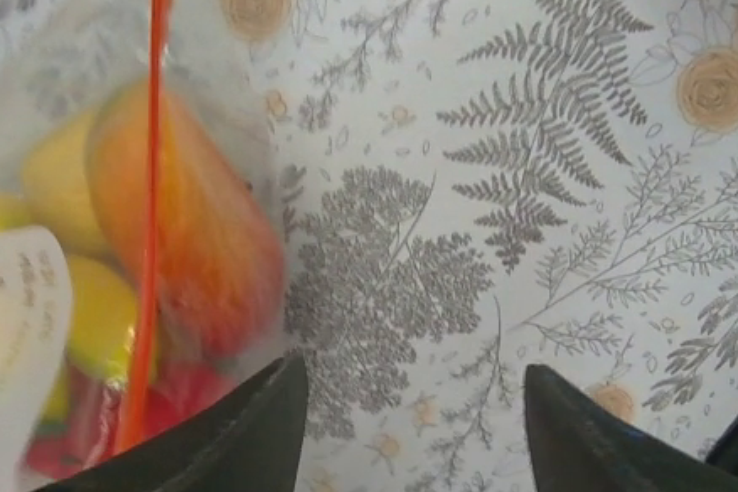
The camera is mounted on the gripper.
Which side edge of the frame is the orange-yellow fruit @ [219, 246] closest to: left or right?
Left.
Sweeping across the image from its right edge, which of the orange-yellow fruit @ [219, 246] or the yellow fruit @ [54, 171] would the gripper draw level with first?
The orange-yellow fruit.
In the camera's view, would moving the gripper a little to the right bring it sideways nearer to the yellow fruit @ [54, 171]?
No.
Would turning the camera to the left make the bag @ [36, 314] drift toward the edge of the frame?
No.
If you crop this photo from the top edge downward, is the orange-yellow fruit @ [219, 246] the last of the two to be cut away, compared with the yellow fruit @ [54, 171]?
Yes.
